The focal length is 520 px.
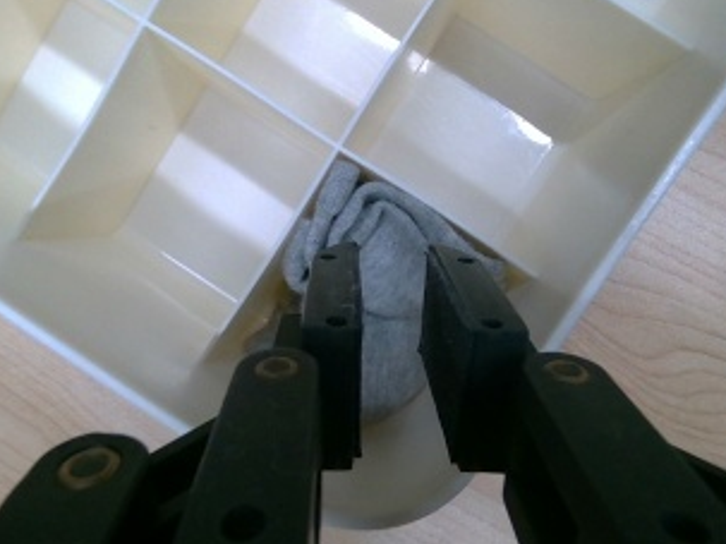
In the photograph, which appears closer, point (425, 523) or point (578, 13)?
point (578, 13)

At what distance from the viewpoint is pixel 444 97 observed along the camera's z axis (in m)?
0.171

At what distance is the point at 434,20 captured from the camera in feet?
0.479

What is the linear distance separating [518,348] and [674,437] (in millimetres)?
137

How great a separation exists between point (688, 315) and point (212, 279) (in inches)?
6.31

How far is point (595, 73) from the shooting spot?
15.5 centimetres

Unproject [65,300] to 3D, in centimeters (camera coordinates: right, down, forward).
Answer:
(-6.8, 0.7, 11.7)

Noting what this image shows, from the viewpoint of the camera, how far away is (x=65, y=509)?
0.169 ft

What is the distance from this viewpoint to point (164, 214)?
0.176m

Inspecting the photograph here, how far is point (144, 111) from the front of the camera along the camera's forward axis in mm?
149

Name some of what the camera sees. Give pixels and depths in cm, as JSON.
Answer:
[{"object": "box", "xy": [669, 164], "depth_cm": 9.6}]

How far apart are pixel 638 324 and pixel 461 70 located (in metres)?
0.103

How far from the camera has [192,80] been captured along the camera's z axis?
163 millimetres

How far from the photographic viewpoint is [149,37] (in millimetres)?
131

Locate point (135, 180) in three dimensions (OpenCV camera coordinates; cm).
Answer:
(-7.4, -3.0, 16.7)

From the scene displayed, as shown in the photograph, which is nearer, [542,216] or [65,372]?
[542,216]

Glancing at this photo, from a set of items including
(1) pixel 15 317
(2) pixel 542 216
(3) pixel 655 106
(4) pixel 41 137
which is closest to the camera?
(1) pixel 15 317

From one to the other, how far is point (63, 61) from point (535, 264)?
0.549ft
